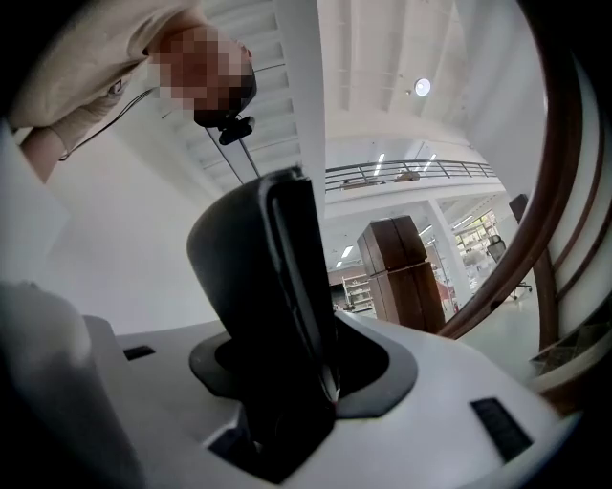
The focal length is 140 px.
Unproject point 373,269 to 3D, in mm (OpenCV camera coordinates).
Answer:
(220, 91, 439)

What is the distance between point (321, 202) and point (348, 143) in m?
2.729

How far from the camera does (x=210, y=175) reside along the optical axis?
59.46 inches

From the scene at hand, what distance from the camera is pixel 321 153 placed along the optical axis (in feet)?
4.415

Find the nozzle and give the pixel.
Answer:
[255, 277]

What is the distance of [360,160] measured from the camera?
3.904 metres

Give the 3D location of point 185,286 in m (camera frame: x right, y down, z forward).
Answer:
(-0.942, 0.349, 0.916)

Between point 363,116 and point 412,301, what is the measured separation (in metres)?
4.690

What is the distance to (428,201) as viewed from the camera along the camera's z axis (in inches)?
96.93

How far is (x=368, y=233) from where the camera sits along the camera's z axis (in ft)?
1.421

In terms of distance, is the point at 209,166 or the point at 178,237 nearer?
the point at 178,237

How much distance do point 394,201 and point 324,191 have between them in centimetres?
166.9

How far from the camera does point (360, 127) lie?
322.5cm

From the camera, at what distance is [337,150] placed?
3637 mm

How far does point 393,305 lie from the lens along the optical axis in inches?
13.15

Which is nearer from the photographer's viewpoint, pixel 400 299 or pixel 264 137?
pixel 400 299

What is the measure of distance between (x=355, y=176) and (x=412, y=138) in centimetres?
279.3

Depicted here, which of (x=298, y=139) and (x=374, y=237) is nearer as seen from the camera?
(x=374, y=237)
